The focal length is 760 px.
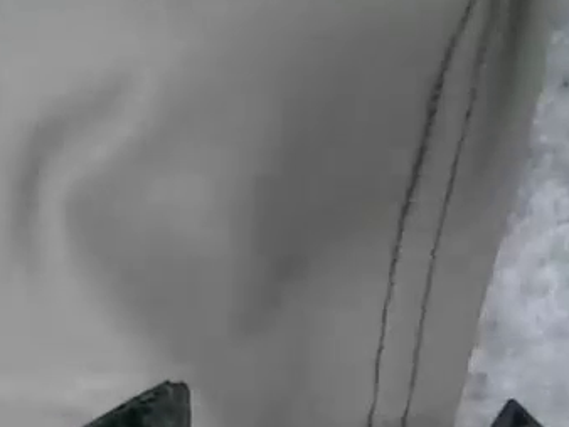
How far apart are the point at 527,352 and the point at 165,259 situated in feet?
0.26

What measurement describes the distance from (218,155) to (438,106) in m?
0.04

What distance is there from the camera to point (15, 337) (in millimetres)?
156

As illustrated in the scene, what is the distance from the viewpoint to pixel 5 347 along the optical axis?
157mm

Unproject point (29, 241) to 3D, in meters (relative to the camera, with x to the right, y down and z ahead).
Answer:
(-0.050, 0.005, 0.148)

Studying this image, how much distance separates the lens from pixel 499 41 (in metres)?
0.13

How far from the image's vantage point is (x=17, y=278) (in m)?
0.15

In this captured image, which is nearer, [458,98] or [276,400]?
[458,98]

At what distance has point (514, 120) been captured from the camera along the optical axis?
0.460 feet

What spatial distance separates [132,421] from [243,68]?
0.207 ft

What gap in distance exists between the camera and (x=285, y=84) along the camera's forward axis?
0.448 feet

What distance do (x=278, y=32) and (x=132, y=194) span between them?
0.130 ft

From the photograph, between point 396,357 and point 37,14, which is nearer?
point 37,14

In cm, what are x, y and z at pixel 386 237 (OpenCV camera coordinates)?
(2.0, 0.5, 14.8)

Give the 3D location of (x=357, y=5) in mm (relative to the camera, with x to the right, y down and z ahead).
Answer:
(12, -35, 133)

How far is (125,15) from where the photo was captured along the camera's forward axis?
13.3 centimetres

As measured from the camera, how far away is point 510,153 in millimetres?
143

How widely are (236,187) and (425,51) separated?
0.04 m

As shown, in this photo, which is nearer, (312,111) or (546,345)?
(312,111)

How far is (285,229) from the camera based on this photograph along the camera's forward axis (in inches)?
5.77
